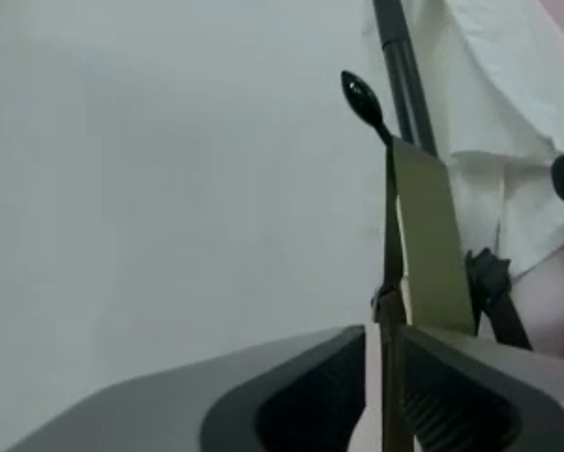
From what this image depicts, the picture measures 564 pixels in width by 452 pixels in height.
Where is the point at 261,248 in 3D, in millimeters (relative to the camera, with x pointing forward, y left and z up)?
(335, 24, -25)

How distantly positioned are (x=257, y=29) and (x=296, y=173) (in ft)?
0.702

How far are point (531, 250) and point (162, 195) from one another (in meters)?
0.365

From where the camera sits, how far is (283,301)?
1.102ft

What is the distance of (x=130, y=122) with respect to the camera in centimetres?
31.5

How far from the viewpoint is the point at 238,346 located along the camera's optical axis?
0.322m

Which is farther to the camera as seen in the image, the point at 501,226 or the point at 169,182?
the point at 169,182

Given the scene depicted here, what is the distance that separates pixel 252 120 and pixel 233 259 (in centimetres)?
16.4

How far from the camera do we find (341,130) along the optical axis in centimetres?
36.2

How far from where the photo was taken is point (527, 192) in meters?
0.170

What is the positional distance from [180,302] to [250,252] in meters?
0.092

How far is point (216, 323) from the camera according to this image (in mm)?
319

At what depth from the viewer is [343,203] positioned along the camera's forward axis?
1.167 feet

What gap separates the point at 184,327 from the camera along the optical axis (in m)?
0.312

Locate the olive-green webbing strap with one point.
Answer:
[420, 242]

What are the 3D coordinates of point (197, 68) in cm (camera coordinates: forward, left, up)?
(33.4, 11.4, 18.8)

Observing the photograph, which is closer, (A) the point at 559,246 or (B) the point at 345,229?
(A) the point at 559,246
